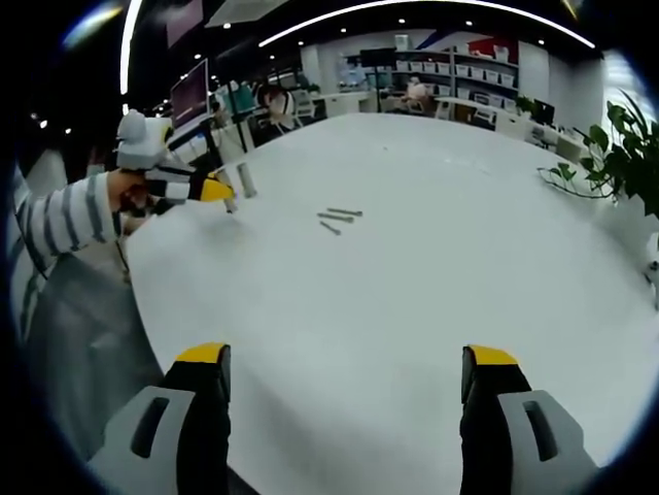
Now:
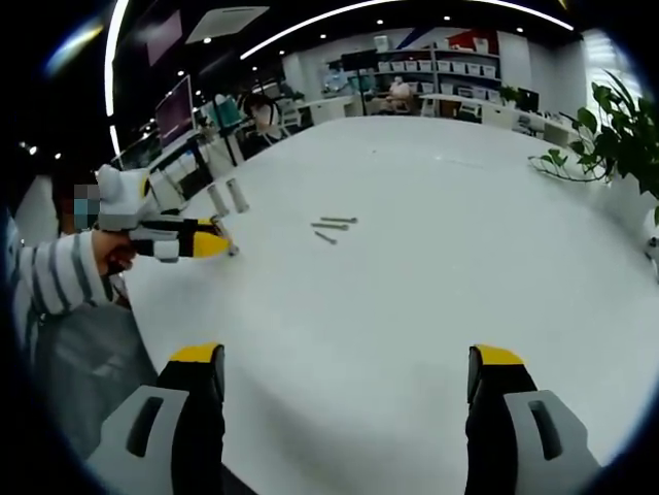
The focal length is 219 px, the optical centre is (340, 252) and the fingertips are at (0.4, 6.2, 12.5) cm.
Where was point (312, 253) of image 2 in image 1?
[316, 243]
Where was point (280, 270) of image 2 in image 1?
[284, 256]
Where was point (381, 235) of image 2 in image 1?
[385, 230]
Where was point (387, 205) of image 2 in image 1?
[394, 202]
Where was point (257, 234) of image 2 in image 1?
[264, 219]
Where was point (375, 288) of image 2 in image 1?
[375, 281]
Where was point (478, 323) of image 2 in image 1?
[474, 326]
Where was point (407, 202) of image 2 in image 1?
[413, 201]
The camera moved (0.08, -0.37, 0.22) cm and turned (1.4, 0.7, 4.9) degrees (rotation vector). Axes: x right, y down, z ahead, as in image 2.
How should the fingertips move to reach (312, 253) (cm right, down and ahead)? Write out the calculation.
Match in image 1: (316, 243)
Lens distortion: small
Without the rotation = (316, 243) rotated by (-1.4, -0.7, -4.9) degrees = (313, 251)
Parallax in y = 251 - 253 = -2 px, too small to triangulate
Depth by eye: about 25.7 cm
Right of the camera = (x - centre x) * depth / focal length = (312 - 340) * 25.7 / 219 = -3.3 cm
Down from the camera = (y - centre y) * depth / focal length = (253 - 252) * 25.7 / 219 = 0.1 cm
Offset = (right, down, depth) - fingertips = (-3.3, 0.1, 25.7) - (0.4, 6.2, 12.5) = (-3.7, -6.1, 13.2) cm
Would closing now pinch that exact spot? no
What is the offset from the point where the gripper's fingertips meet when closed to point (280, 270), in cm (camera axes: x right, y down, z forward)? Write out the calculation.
Match in image 1: (284, 256)
Lens distortion: small
Without the rotation = (284, 256) rotated by (-1.4, -0.7, -4.9) degrees = (282, 266)
Parallax in y = 266 - 270 = -4 px, too small to triangulate
Depth by eye: about 24.5 cm
Right of the camera: about -6.9 cm
Down from the camera: about 2.2 cm
Offset = (right, down, depth) - fingertips = (-6.9, 2.2, 24.5) - (0.4, 6.2, 12.5) = (-7.3, -4.0, 12.0) cm
Would closing now pinch that exact spot? no
